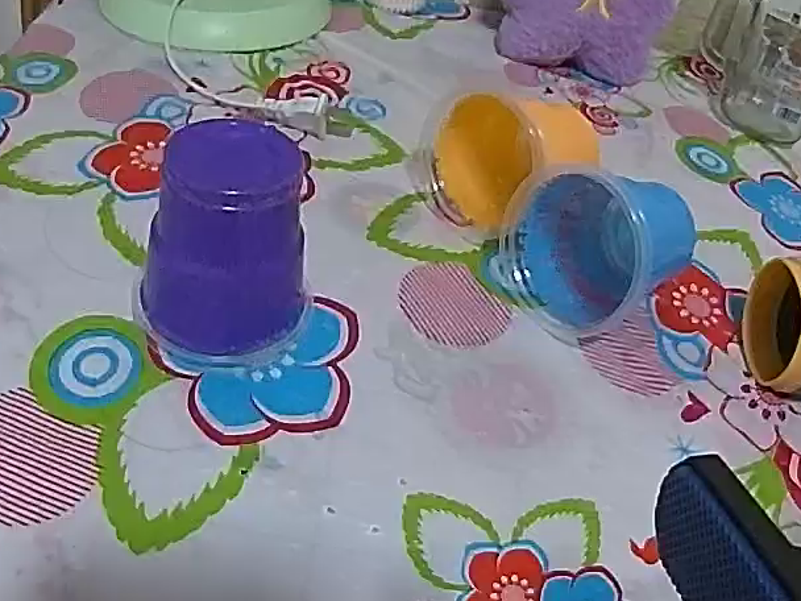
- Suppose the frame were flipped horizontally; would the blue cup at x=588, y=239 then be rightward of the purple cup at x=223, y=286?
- No
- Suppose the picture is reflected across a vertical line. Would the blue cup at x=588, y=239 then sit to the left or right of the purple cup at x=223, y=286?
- Left
